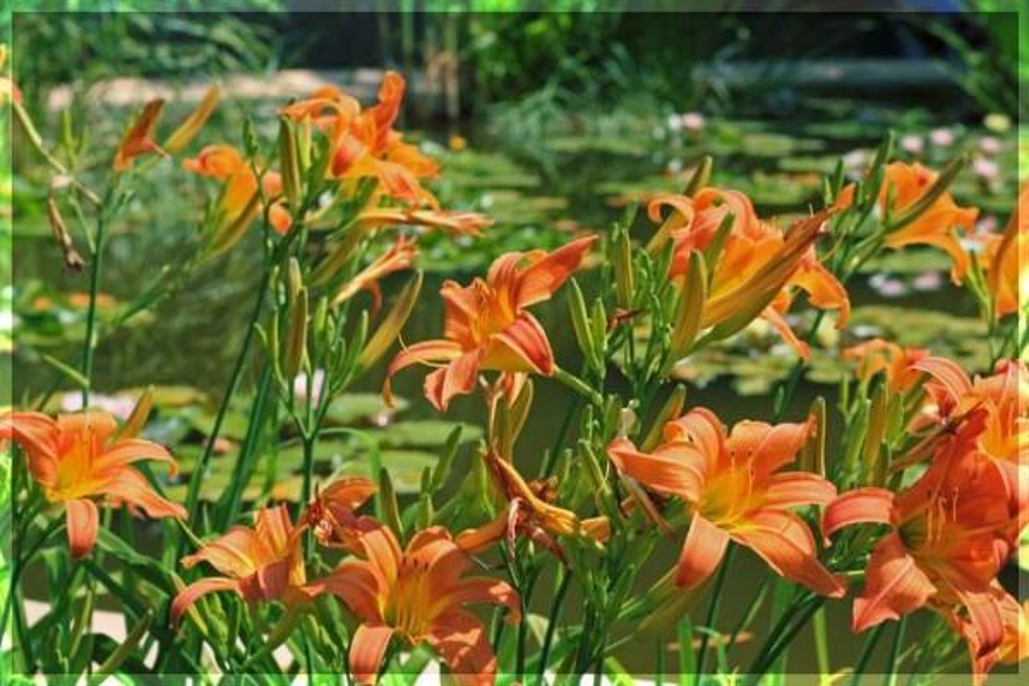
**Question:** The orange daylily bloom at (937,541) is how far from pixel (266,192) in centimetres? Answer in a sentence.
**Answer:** Taking depth into account, pixel (266,192) and the orange daylily bloom at (937,541) are 70 cm apart.

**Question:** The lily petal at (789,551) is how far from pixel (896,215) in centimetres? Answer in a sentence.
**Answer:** Taking depth into account, pixel (896,215) and the lily petal at (789,551) are 46 cm apart.

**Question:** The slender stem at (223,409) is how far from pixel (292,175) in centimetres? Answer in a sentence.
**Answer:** Taking depth into account, pixel (292,175) and the slender stem at (223,409) are 22 cm apart.

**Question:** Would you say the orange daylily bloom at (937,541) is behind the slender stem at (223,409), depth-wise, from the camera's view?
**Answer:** no

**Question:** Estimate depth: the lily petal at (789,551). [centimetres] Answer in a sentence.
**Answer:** From the viewpoint of this photo, the lily petal at (789,551) is 138 cm away.

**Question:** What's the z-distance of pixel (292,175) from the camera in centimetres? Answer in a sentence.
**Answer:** From the lens, pixel (292,175) is about 172 cm away.

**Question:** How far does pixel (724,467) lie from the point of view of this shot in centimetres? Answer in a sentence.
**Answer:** In camera coordinates, pixel (724,467) has a depth of 141 cm.

